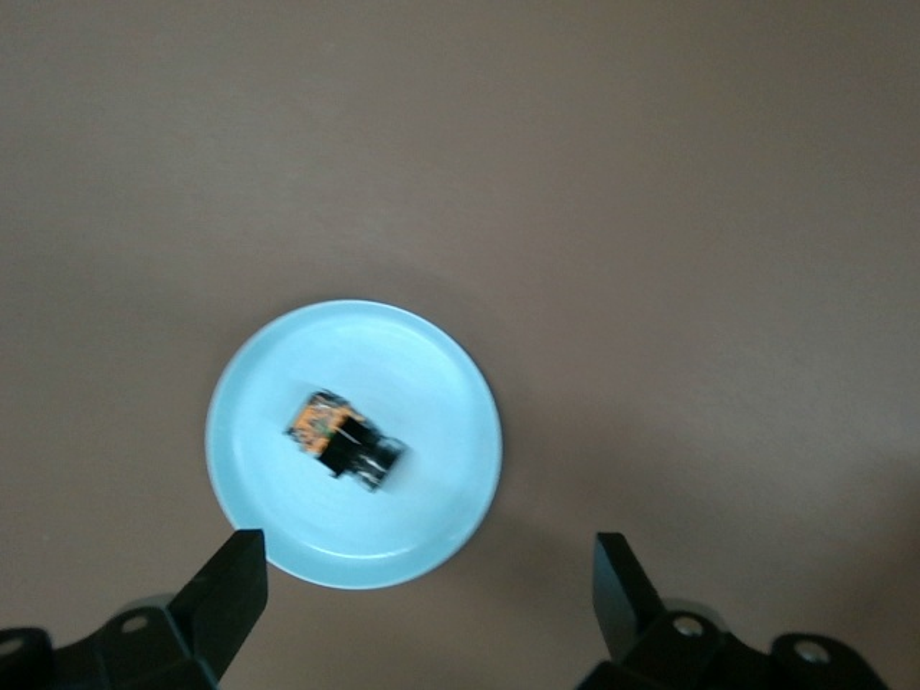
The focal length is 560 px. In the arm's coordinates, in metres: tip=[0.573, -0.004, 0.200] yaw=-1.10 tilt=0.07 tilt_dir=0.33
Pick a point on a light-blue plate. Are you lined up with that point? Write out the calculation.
Light-blue plate: pixel (342, 535)
Where the gripper would land: (447, 438)
Gap right in the image ≈ -0.071 m
Gap up in the image ≈ -0.065 m
Image right, in the arm's axes = (cos(yaw), sin(yaw)) = (cos(-1.10), sin(-1.10)) = (0.454, -0.891)
Image up, in the arm's axes = (-sin(yaw), cos(yaw)) = (0.891, 0.454)
Move = gap right × image right + gap up × image up = -0.071 × (0.454, -0.891) + (-0.065) × (0.891, 0.454) = (-0.090, 0.034) m
New position = tip + move = (0.573, -0.004) + (-0.090, 0.034) = (0.483, 0.030) m
Length of the move = √((-0.090)² + 0.034²) = 0.096 m
Lined up (within 0.02 m)? 0.096 ≥ 0.02, so no
